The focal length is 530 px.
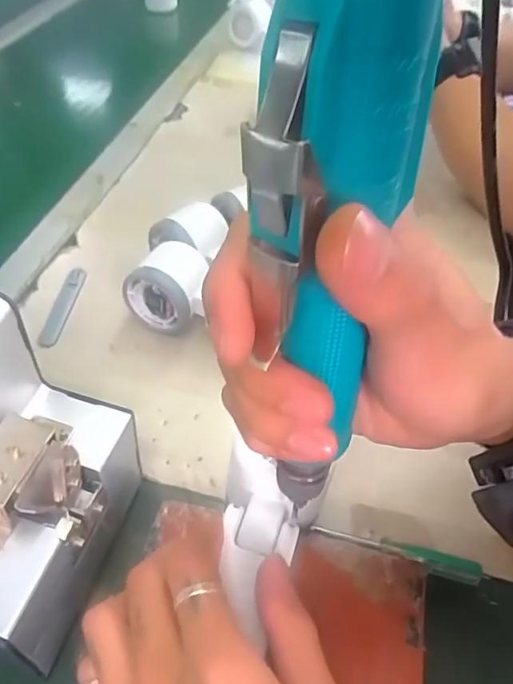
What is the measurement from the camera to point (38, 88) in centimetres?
118.4

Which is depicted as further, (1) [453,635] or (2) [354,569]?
(1) [453,635]

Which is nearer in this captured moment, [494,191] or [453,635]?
[494,191]

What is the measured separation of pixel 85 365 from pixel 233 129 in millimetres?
417

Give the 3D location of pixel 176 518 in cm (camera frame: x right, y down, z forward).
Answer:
(-4.4, 9.8, 28.2)

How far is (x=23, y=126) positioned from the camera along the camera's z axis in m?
1.162

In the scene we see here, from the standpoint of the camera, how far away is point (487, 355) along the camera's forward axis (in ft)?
0.598

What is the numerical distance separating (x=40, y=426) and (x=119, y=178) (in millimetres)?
411

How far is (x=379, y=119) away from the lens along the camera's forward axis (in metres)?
0.126

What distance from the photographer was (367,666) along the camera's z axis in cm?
23.8

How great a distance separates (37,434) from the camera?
240 mm

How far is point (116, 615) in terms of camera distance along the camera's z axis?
0.209 metres

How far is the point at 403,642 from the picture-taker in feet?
0.812

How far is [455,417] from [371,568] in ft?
0.422

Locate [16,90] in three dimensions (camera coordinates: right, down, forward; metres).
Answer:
(-0.527, -0.546, 1.157)

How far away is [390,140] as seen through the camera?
0.428 ft

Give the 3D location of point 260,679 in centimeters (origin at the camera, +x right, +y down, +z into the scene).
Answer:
(0.1, 12.0, 17.8)

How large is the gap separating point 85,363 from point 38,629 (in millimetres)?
209

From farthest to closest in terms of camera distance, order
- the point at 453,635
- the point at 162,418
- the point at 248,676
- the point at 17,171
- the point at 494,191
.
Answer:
the point at 17,171 > the point at 162,418 > the point at 453,635 > the point at 494,191 > the point at 248,676

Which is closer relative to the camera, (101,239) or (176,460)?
(176,460)

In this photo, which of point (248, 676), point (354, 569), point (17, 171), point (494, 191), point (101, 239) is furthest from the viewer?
point (17, 171)

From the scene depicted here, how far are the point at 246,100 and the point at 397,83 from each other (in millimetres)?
676

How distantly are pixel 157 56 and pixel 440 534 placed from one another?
1061mm
